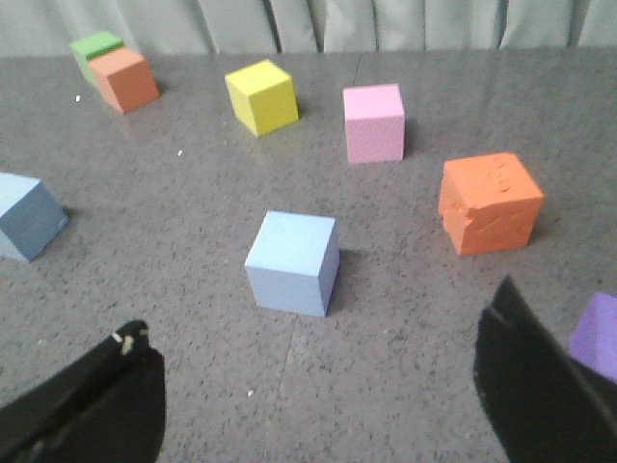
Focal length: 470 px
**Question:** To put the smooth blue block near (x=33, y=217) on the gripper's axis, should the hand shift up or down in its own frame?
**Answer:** down

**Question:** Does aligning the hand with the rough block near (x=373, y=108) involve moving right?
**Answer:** yes

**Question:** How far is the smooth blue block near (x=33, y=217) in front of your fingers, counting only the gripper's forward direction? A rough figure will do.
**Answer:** 34 centimeters

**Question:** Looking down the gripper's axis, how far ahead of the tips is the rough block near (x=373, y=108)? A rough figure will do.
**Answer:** 40 centimeters

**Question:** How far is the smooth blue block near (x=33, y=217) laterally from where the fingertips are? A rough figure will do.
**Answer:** left by 27 centimeters

